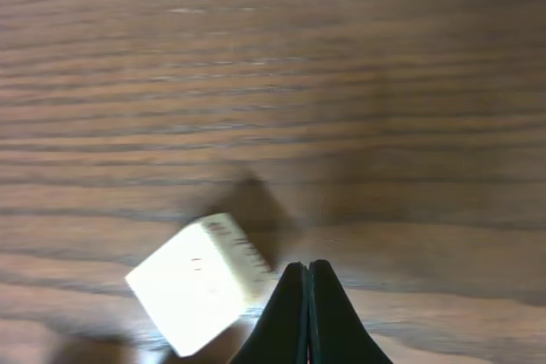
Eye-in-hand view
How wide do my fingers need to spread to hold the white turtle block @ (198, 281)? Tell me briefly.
40 mm or so.

